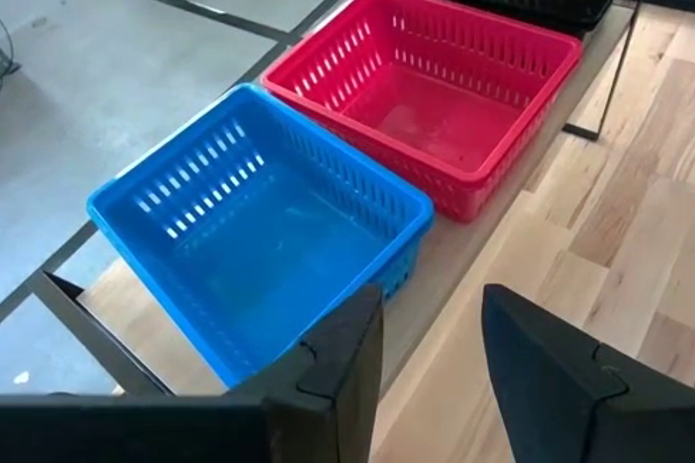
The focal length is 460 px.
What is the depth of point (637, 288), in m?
0.390
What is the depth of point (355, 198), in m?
0.263
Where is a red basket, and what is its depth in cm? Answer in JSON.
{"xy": [426, 77], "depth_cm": 34.5}
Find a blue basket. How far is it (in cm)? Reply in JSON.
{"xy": [255, 220], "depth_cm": 29.4}
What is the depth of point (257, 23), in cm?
231.4
